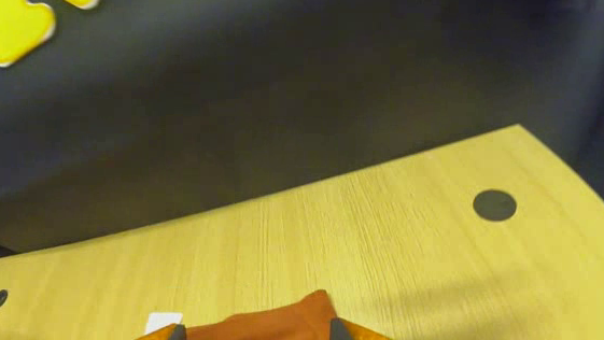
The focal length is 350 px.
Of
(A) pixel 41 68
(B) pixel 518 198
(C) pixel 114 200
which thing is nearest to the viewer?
(A) pixel 41 68

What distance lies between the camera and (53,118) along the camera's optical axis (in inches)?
12.86

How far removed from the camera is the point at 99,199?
0.435 m

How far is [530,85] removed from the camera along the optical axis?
43.5cm

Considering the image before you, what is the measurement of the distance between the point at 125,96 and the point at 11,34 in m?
0.167

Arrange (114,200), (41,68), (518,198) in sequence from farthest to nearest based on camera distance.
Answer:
(114,200)
(518,198)
(41,68)

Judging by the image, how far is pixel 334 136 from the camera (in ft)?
1.427

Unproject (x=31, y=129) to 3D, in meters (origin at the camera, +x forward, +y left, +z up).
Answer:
(0.327, 0.327, 0.062)

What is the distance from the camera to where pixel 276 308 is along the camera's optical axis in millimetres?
335

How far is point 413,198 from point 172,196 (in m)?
0.326

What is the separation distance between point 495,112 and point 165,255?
0.543 metres

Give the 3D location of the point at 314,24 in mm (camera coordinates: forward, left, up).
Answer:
(328, -18, 170)

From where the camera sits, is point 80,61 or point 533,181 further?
point 533,181

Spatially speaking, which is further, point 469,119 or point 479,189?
point 469,119

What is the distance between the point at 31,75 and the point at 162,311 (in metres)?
0.356

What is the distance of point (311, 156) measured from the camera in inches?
17.90

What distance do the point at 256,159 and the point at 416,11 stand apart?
28.5 centimetres

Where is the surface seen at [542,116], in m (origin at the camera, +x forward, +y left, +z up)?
(0.485, -0.419, 0.107)

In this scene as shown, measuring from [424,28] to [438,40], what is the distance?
0.026m

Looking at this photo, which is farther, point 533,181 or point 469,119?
point 469,119

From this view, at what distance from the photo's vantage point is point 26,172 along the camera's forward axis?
0.367m

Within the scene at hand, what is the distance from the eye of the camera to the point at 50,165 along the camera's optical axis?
14.52 inches

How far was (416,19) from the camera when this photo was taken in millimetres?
344
